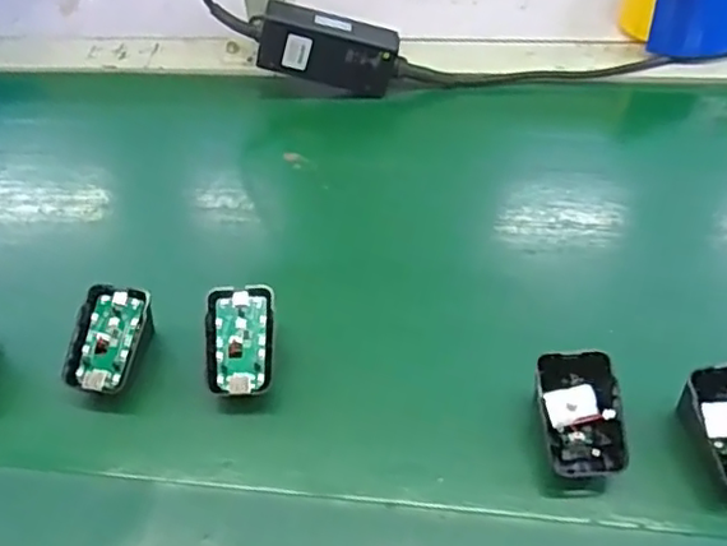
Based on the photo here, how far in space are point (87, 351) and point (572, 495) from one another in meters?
0.31

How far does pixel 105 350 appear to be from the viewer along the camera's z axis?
44.8 centimetres

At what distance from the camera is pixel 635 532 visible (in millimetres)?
389

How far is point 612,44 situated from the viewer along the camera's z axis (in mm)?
682

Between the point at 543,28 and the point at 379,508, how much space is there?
1.663 ft

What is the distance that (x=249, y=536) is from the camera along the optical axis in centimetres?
38.1

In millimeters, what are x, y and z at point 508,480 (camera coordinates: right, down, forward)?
(84, 120, 419)

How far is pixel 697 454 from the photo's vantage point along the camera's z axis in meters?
0.42

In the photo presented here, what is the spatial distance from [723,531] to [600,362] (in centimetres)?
10.6

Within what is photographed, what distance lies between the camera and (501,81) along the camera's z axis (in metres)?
0.65

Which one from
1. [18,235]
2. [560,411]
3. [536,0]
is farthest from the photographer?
[536,0]

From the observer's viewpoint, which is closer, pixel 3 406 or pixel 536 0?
pixel 3 406

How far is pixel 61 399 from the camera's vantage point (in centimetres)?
46.7

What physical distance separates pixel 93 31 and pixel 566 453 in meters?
0.64

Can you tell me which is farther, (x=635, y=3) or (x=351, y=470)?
(x=635, y=3)

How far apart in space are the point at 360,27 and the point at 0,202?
0.33m

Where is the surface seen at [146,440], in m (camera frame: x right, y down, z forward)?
(-0.138, 0.107, 0.448)

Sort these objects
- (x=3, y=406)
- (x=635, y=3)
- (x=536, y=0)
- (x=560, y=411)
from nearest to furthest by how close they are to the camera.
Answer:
(x=560, y=411), (x=3, y=406), (x=635, y=3), (x=536, y=0)

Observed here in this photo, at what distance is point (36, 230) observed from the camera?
1.831ft

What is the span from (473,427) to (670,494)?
0.11 m

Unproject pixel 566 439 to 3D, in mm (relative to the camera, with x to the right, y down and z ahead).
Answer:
(115, 95, 414)

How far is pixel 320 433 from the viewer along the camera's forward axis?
1.468 feet

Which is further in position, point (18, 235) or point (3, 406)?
point (18, 235)
